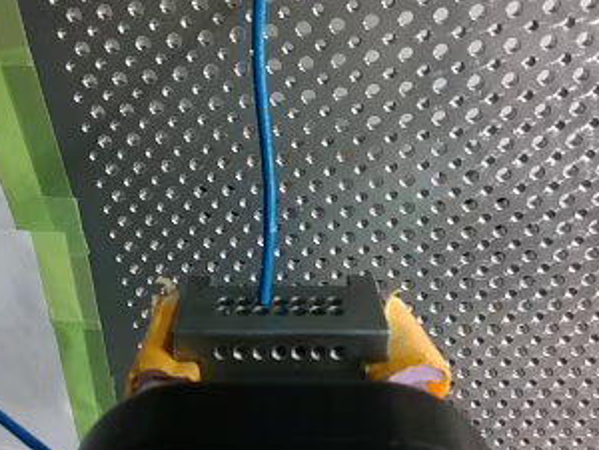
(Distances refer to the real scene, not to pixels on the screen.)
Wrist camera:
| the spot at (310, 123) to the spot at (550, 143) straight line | 149 millimetres |
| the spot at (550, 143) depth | 384 millimetres |
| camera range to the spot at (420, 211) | 409 millimetres |
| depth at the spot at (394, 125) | 385 millimetres |
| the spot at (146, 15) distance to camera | 364 millimetres |
